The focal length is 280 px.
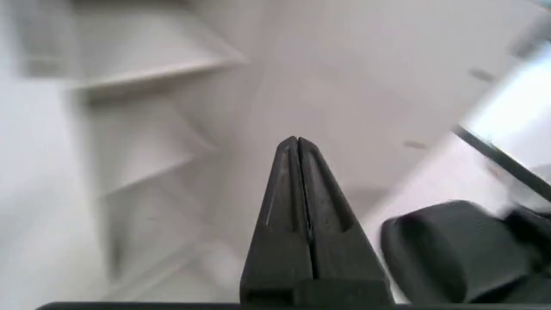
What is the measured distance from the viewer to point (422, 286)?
9.68 inches
